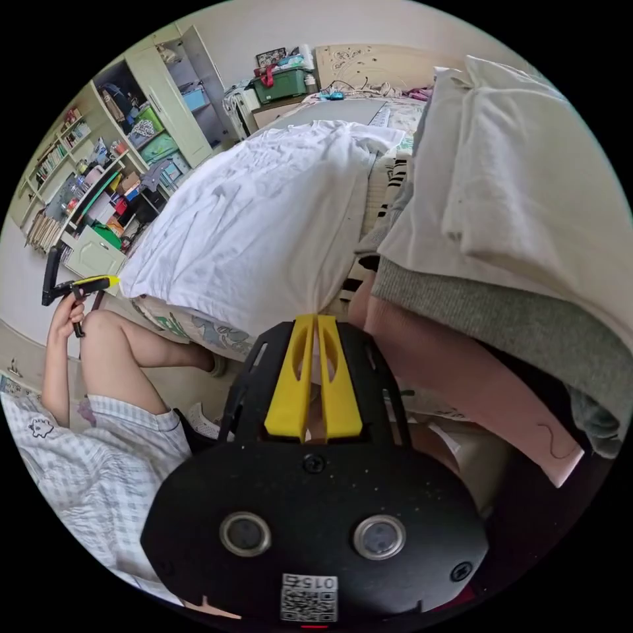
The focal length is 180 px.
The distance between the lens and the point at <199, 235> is 284 mm.
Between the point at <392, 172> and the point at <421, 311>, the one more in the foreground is the point at <421, 311>.
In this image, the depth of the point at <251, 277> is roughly 230 mm.
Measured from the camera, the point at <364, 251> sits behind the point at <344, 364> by 67 mm.
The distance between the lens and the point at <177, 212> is 357 mm.
